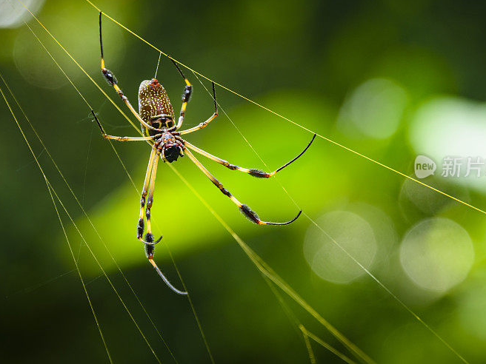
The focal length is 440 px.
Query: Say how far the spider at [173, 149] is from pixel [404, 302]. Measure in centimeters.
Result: 11.2
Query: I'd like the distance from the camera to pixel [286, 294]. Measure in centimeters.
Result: 20.3
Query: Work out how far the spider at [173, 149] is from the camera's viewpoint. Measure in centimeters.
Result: 16.2
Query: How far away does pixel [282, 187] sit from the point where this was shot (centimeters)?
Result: 15.8
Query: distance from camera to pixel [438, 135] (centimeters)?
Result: 15.1
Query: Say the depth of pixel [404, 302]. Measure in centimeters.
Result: 18.5
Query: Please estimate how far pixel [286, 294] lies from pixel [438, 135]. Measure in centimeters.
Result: 10.1
